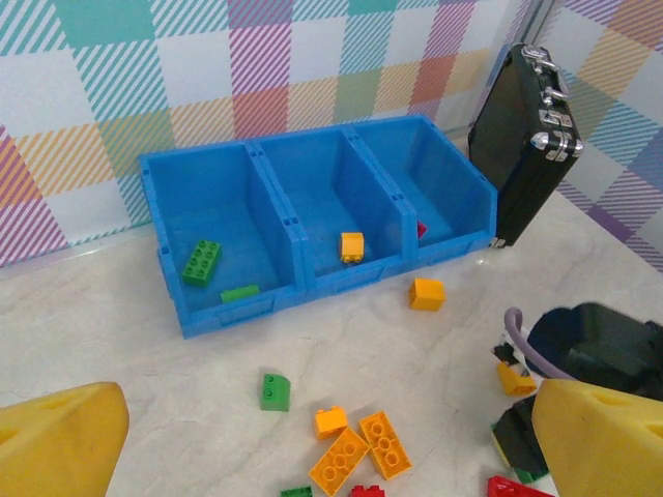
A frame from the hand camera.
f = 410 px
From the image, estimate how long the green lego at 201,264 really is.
6.5 cm
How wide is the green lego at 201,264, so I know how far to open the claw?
3.7 cm
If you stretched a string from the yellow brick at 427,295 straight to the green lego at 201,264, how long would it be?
30.7 cm
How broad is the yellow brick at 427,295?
4.7 cm
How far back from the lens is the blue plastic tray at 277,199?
51.4 cm
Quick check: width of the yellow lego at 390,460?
3.2 cm
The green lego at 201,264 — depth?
54.4 cm
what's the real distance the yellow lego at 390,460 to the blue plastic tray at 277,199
32.6 cm
